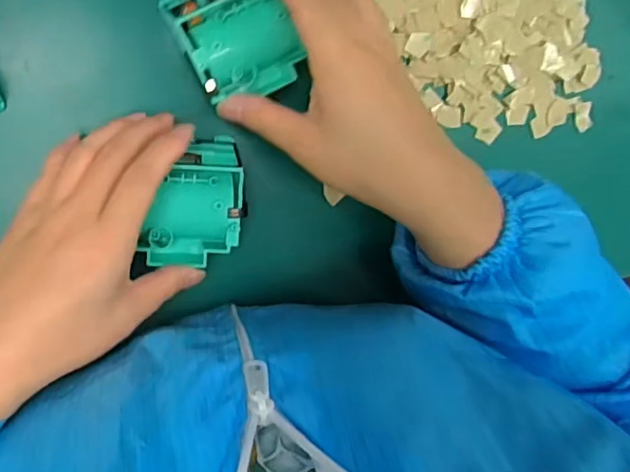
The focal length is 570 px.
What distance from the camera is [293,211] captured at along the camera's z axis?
1.352 feet

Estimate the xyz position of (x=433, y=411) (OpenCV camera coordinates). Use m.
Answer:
(0.045, 0.071, 0.271)

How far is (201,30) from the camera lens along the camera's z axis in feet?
1.047

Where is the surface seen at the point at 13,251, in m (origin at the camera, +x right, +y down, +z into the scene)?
(-0.158, 0.009, 0.278)

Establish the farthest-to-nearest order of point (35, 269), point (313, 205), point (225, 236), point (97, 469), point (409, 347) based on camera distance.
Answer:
point (313, 205) > point (225, 236) > point (409, 347) > point (35, 269) > point (97, 469)

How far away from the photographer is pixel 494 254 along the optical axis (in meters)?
0.331

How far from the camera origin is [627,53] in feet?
1.426

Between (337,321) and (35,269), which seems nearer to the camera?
(35,269)

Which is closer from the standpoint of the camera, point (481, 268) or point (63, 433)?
point (63, 433)

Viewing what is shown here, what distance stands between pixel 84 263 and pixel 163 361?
0.063 m

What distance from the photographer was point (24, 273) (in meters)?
0.271

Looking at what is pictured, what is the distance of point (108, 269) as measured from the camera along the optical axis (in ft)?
0.927

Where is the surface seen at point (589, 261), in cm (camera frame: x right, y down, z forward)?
(13.5, 1.0, 34.1)

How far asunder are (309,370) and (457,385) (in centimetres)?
6.7

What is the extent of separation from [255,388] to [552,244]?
0.588 feet

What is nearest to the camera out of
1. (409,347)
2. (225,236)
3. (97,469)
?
(97,469)

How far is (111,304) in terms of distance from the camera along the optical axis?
11.52 inches

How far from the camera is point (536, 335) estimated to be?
1.132 feet

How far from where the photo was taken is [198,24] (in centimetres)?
32.3

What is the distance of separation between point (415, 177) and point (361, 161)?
2.7cm

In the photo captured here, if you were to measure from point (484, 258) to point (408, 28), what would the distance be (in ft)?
0.528

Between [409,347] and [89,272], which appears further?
[409,347]

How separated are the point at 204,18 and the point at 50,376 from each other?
217mm
